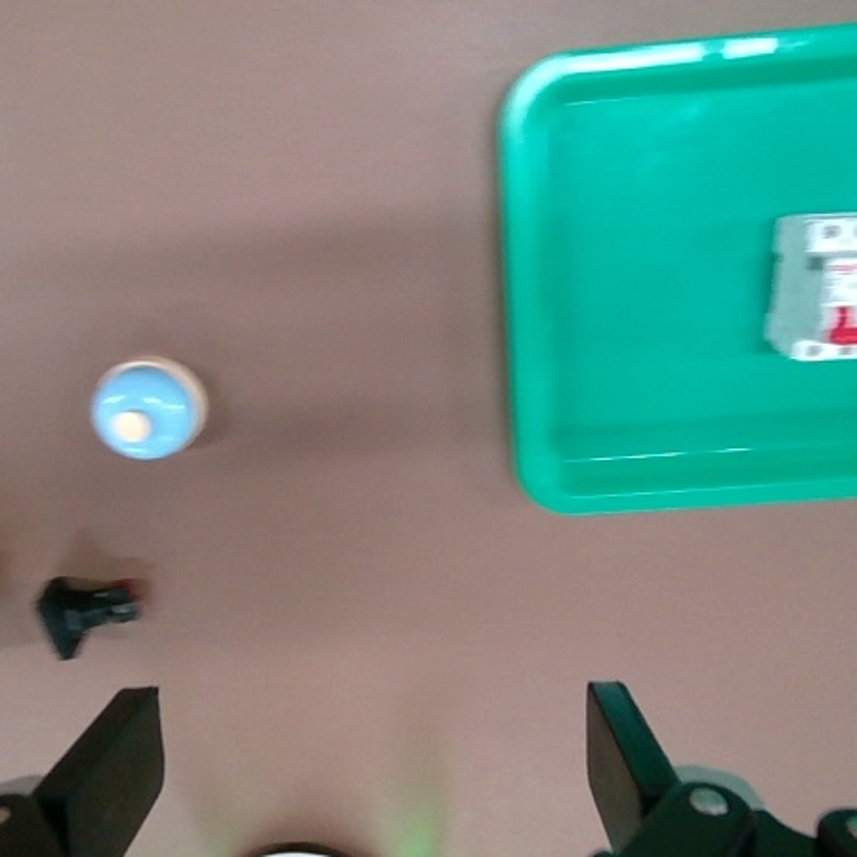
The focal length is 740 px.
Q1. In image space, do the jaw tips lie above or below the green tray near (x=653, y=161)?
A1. below

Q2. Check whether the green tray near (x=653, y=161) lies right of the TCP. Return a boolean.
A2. true

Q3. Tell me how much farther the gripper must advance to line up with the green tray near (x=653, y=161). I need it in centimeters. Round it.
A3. approx. 27 centimeters

